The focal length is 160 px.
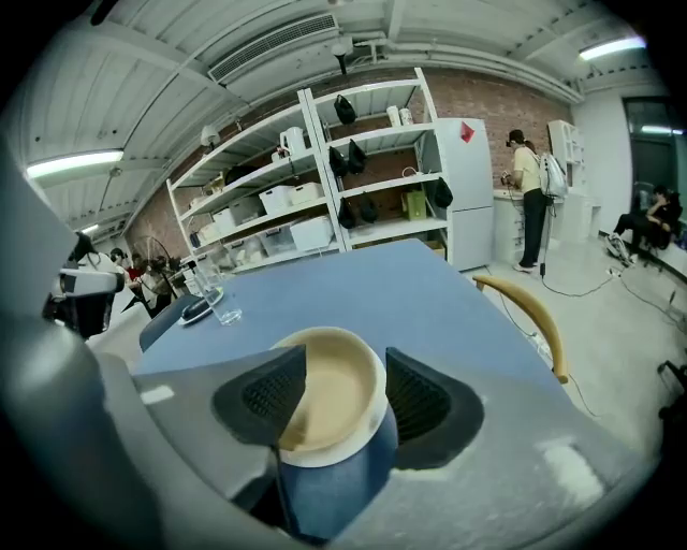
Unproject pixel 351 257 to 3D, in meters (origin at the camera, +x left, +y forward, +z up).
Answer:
(-0.025, 0.496, 0.038)

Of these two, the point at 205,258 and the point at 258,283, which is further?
the point at 205,258

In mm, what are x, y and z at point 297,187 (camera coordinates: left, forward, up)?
(384, 1267, 695)

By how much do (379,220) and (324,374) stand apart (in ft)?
6.142

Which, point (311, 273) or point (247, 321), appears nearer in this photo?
point (247, 321)

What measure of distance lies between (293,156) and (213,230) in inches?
47.92

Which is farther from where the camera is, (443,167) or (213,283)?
(443,167)

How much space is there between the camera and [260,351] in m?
0.223

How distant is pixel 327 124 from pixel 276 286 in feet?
6.161

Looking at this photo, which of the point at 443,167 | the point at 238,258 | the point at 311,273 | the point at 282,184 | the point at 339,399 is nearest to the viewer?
the point at 339,399

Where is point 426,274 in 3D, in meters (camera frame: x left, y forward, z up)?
(-0.168, 0.307, -0.010)

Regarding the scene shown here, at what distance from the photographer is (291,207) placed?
52.98 inches

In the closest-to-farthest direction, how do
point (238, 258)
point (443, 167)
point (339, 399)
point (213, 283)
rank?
point (339, 399)
point (213, 283)
point (443, 167)
point (238, 258)

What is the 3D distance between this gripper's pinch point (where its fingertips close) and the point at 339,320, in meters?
0.150

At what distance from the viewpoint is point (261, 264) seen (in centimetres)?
161.8

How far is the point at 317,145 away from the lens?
110.3cm

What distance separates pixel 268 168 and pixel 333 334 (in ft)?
5.058

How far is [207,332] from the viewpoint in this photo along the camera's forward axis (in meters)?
0.297

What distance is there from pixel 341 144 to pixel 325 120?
63.6cm

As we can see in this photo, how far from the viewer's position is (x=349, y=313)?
0.866 ft

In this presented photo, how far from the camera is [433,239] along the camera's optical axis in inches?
67.14

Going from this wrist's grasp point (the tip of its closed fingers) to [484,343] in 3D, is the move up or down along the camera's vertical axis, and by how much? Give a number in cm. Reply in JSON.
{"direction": "down", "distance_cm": 3.1}

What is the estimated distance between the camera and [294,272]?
50.1 centimetres

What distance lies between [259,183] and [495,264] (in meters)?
2.754

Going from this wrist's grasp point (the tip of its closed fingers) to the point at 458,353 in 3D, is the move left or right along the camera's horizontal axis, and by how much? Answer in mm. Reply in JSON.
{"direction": "right", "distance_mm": 133}

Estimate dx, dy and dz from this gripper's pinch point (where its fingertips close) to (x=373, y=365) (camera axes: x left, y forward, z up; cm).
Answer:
(-3.1, 1.4, -2.5)

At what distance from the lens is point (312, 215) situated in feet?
6.297
